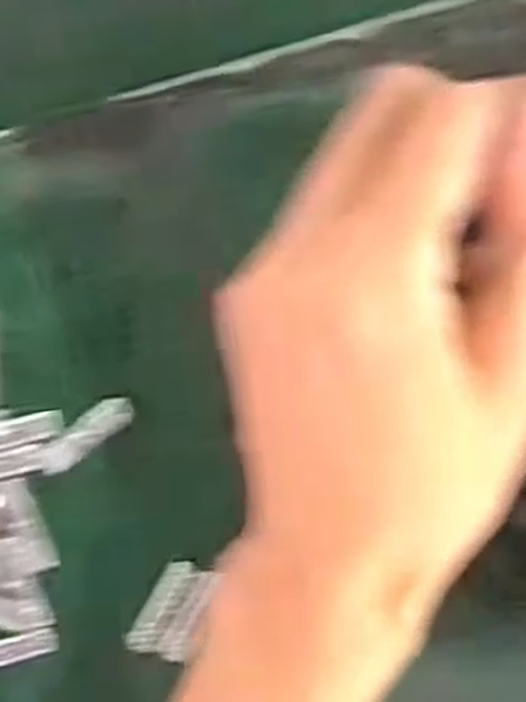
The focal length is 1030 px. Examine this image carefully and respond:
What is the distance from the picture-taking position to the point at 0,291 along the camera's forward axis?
1.050 feet

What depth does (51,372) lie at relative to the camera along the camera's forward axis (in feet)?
1.057

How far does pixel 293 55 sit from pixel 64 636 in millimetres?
194

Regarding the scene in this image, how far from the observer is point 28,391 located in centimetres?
32.4

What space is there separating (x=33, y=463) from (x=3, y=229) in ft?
0.234

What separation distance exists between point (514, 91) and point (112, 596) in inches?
7.56

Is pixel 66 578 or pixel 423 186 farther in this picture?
pixel 66 578

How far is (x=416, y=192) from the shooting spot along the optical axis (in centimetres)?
22.8

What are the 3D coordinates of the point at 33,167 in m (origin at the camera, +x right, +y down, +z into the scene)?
(-0.068, -0.054, 0.319)

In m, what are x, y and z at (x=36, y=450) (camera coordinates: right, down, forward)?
(-0.071, 0.031, 0.322)

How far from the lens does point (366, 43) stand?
1.093ft

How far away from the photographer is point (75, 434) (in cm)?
32.1

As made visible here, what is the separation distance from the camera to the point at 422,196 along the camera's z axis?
0.745ft

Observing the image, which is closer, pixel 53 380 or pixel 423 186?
pixel 423 186

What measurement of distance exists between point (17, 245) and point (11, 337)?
0.092 ft

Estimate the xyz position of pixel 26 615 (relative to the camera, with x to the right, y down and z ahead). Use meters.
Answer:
(-0.074, 0.082, 0.316)

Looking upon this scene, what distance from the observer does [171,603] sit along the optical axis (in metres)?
0.319

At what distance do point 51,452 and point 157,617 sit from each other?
6.1 centimetres

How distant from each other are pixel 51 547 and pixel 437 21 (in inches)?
8.00

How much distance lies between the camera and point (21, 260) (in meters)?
0.318
